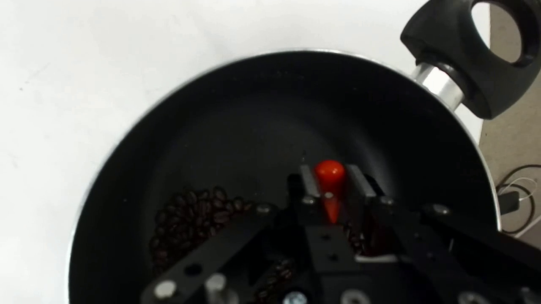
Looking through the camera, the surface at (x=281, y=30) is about 25.3cm away.
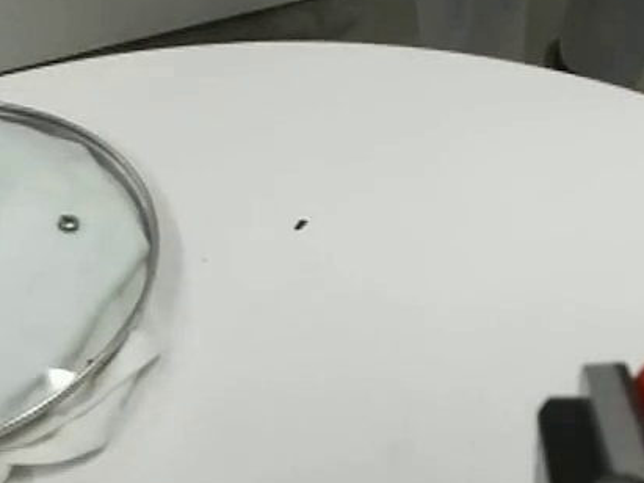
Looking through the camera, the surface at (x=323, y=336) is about 53.4cm away.
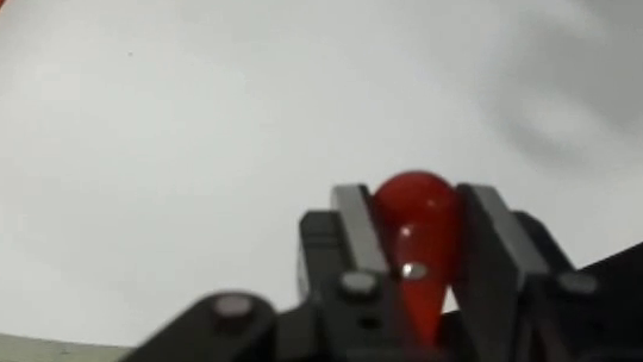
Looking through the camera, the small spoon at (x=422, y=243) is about 15.9cm away.
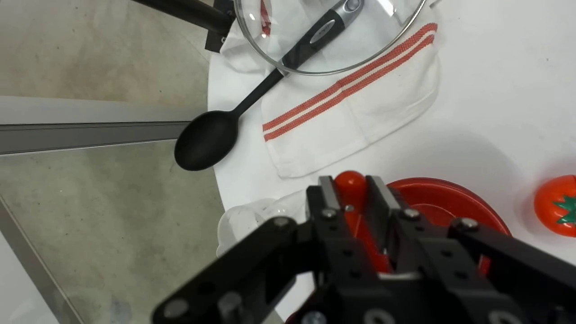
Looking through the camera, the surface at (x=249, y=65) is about 48.6cm away.
